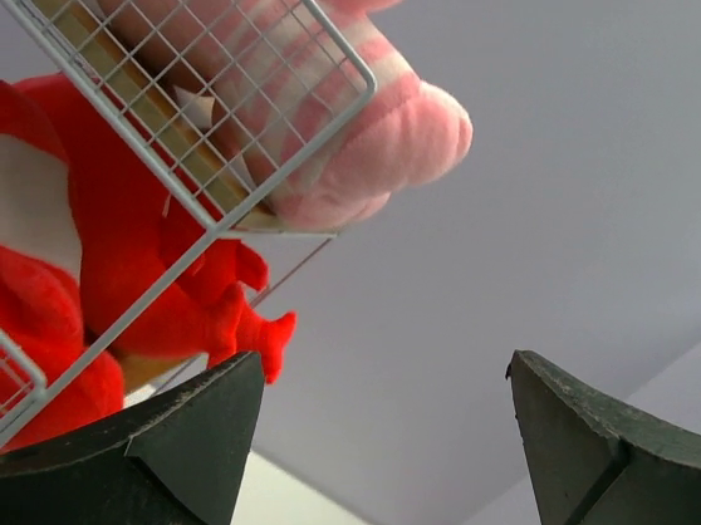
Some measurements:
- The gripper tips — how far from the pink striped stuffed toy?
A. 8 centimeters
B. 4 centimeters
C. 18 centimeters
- A. 8 centimeters
